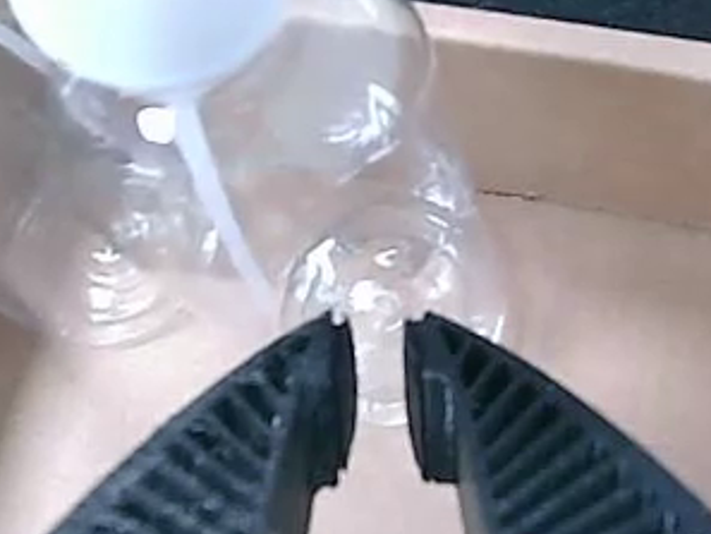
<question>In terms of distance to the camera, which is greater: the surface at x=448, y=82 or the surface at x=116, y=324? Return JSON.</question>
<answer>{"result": "surface at x=116, y=324"}</answer>
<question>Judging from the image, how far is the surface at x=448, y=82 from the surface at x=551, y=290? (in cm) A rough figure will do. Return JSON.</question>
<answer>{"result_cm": 5}</answer>
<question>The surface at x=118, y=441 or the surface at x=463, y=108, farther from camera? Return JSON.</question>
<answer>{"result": "surface at x=118, y=441"}</answer>
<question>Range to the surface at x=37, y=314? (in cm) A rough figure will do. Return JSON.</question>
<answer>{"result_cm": 20}</answer>
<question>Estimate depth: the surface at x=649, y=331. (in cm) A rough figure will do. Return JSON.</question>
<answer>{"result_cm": 18}</answer>
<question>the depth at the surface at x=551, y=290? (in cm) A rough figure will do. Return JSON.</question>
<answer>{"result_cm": 19}</answer>
